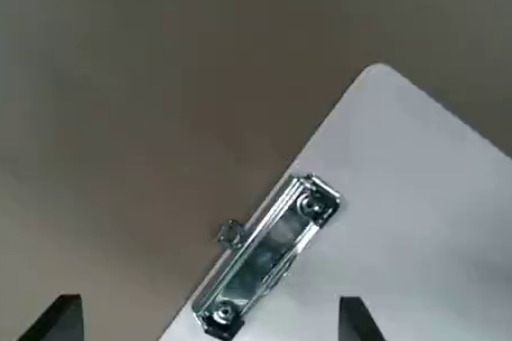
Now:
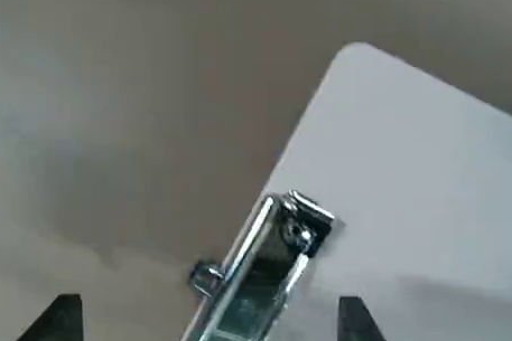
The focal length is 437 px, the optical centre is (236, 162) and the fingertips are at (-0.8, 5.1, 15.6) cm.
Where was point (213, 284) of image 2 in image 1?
[236, 239]
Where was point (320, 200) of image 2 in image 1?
[331, 183]
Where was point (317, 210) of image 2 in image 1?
[328, 190]
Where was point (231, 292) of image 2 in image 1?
[251, 246]
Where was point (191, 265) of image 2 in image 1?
[217, 224]
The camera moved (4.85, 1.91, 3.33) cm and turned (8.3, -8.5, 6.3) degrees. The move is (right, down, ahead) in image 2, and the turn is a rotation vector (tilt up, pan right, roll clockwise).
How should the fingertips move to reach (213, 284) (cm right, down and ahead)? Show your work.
In image 1: (236, 239)
Lens distortion: small
With the camera's turn undone = (236, 239) rotated by (-8.3, 8.5, -6.3) degrees = (315, 304)
Shift in x = 315 - 213 = 102 px
Pixels from centre = 315 - 236 = 79 px
Depth = (focal length × move right - pixels from centre × move ahead) / shift = (437 × 4.85 - 79 × 3.33) / 102 = (2119.45 - 263.07) / 102 = 1856.38 / 102 = 18.2 cm
Right of the camera = (x - centre x) × depth / focal length = (213 - 236) × 18.2 / 437 = -1.0 cm
Down from the camera = (y - centre y) × depth / focal length = (284 - 162) × 18.2 / 437 = 5.1 cm
Offset = (right, down, depth) - fingertips = (-1.0, 5.1, 18.2) - (-0.8, 5.1, 15.6) = (-0.2, 0.0, 2.6) cm
If I closed now, would that point be between the fingertips? no
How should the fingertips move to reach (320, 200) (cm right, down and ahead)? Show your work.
In image 1: (331, 183)
Lens distortion: small
With the camera's turn undone = (331, 183) rotated by (-8.3, 8.5, -6.3) degrees = (409, 235)
Shift in x = 409 - 320 = 89 px
Pixels from centre = 409 - 236 = 173 px
Depth = (focal length × move right - pixels from centre × move ahead) / shift = (437 × 4.85 - 173 × 3.33) / 89 = (2119.45 - 576.09) / 89 = 1543.36 / 89 = 17.3 cm
Right of the camera = (x - centre x) × depth / focal length = (320 - 236) × 17.3 / 437 = 3.3 cm
Down from the camera = (y - centre y) × depth / focal length = (200 - 162) × 17.3 / 437 = 1.5 cm
Offset = (right, down, depth) - fingertips = (3.3, 1.5, 17.3) - (-0.8, 5.1, 15.6) = (4.1, -3.6, 1.7) cm
If I closed now, would that point be between the fingertips? no
